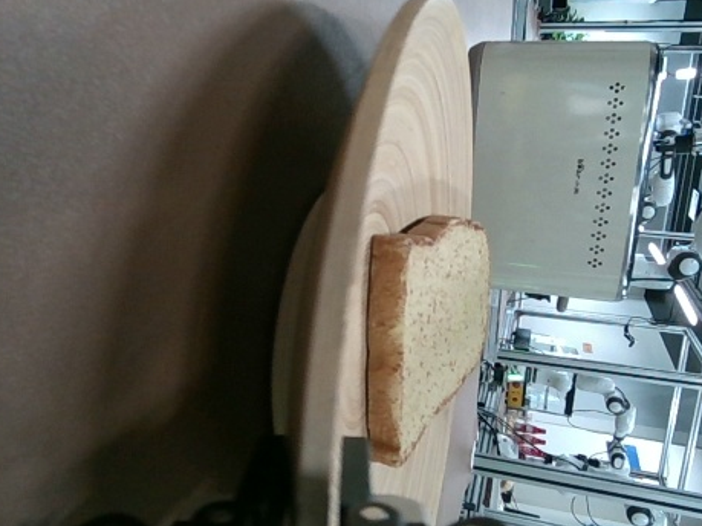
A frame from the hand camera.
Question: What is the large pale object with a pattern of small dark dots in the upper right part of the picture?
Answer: It looks like a toaster, turned on its side in this view.

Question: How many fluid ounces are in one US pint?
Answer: There are 16 US fluid ounces in one US pint.

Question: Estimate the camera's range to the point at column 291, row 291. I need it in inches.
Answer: roughly 8.1 inches

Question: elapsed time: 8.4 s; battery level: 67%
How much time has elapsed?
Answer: 8.4 seconds have elapsed.

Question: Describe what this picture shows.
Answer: In a sideways view of a robotics lab, a slice of bread rests on a round wooden plate between the tips of a gripper, with a pale toaster behind it and robot arms and metal frames in the background.

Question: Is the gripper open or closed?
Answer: The gripper's dark fingertips are only partly visible at the bottom edge, so it's hard to tell whether it is open or closed.

